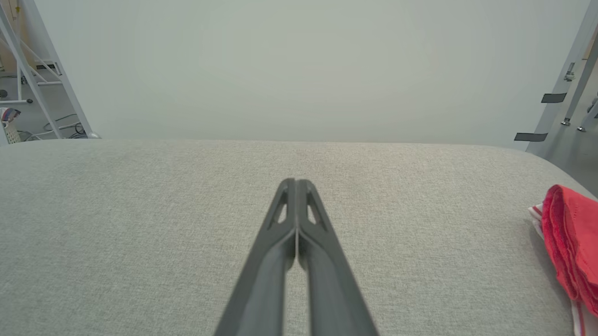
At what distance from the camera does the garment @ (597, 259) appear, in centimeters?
24.1 centimeters.
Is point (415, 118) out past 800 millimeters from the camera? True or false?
False.
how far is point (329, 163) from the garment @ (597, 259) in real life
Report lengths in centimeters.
29.2 centimeters.
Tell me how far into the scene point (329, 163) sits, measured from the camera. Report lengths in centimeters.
42.3 centimeters.
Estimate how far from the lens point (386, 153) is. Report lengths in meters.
0.454 meters.
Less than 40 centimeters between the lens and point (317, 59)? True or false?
False.
